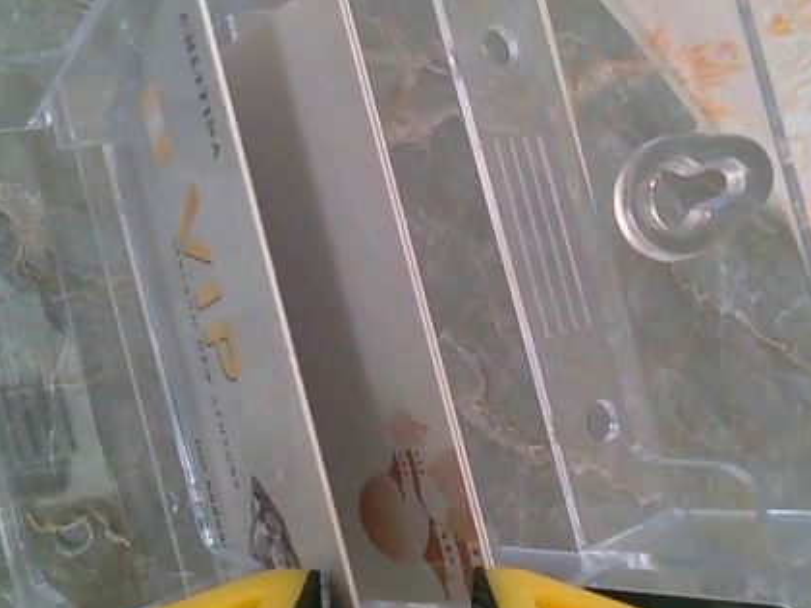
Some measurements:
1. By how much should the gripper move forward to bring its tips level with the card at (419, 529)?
Roughly 0.013m
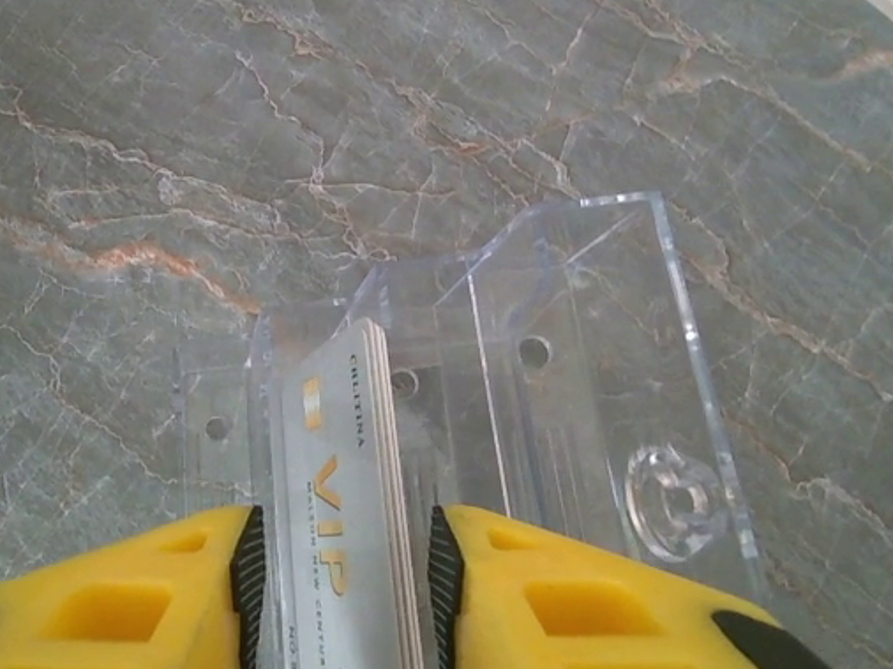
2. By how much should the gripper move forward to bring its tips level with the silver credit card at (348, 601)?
Roughly 0.020m
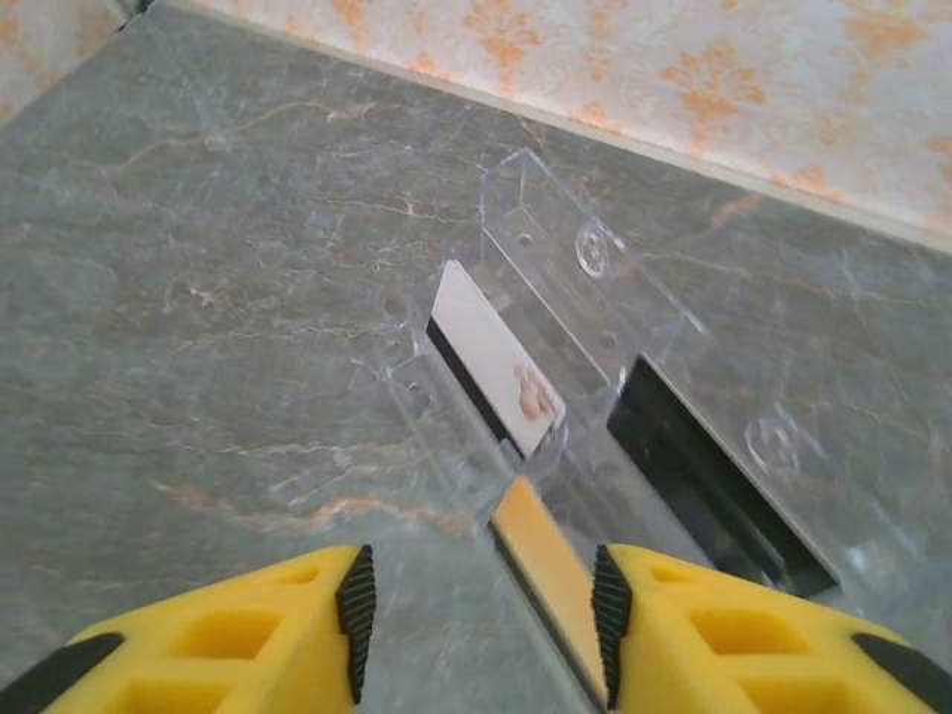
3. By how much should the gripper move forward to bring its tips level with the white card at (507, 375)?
Roughly 0.140m
